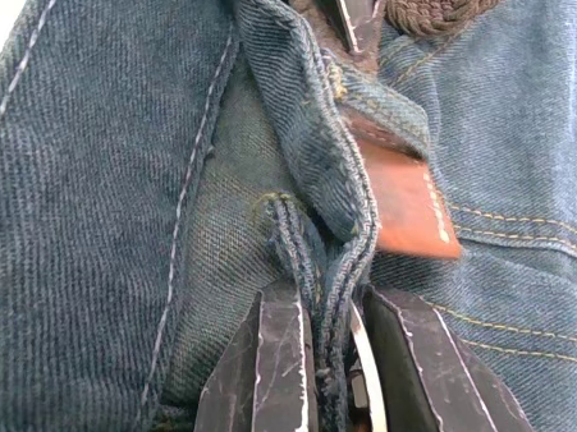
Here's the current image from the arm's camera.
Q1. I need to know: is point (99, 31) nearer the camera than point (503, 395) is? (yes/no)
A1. No

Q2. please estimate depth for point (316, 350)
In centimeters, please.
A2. About 7.9 centimetres

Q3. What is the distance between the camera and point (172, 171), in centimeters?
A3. About 10.9 centimetres

